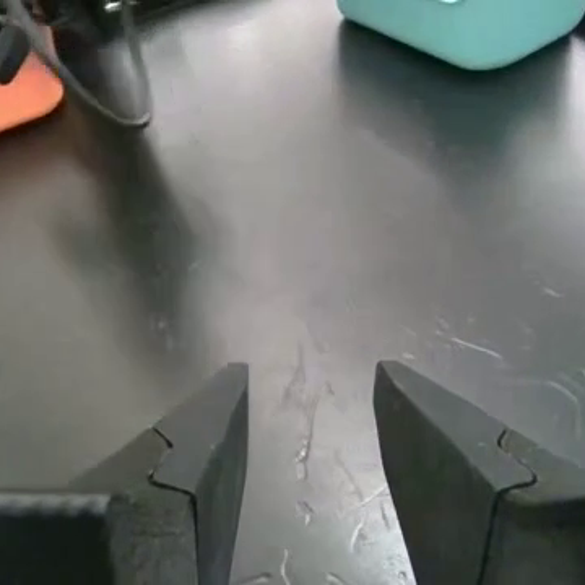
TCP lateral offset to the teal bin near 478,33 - Right by 5.5 inches
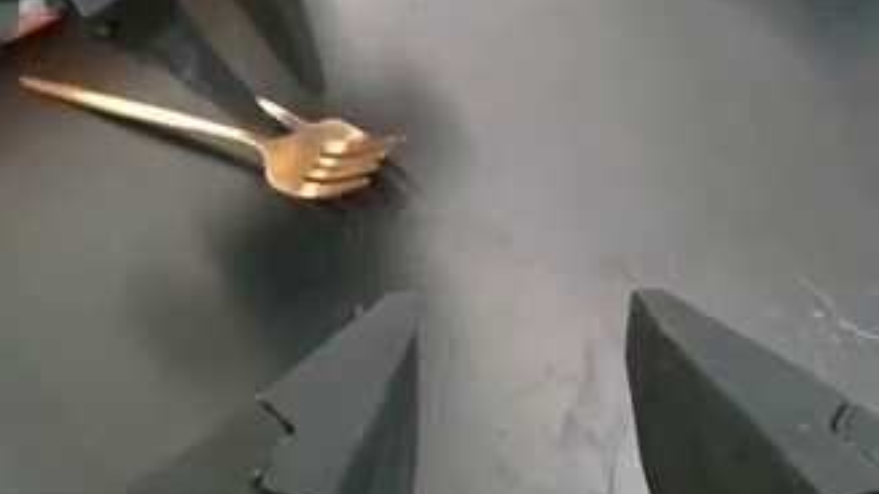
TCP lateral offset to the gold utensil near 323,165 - Left by 2.1 inches
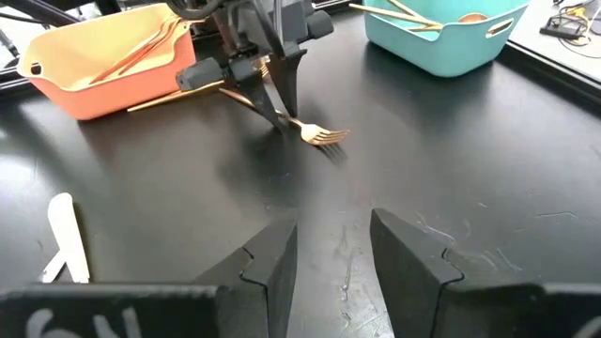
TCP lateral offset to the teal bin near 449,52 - Right by 6.7 inches
